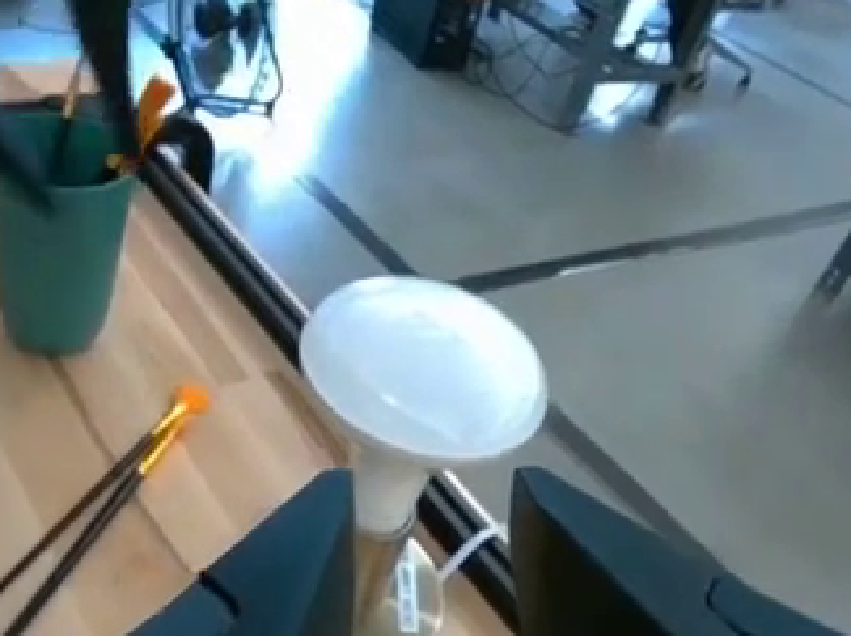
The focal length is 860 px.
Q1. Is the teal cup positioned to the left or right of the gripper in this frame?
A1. I'm going with left.

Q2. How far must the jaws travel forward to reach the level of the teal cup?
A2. Estimated 35.1 cm.

